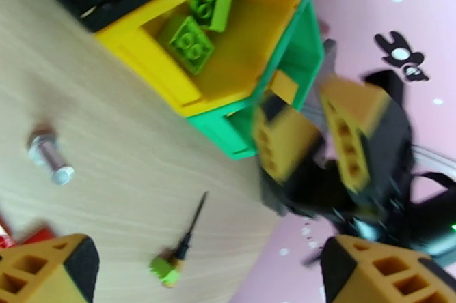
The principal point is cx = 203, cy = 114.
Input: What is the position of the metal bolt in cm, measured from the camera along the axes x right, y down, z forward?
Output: [-11.4, 2.7, 17.5]
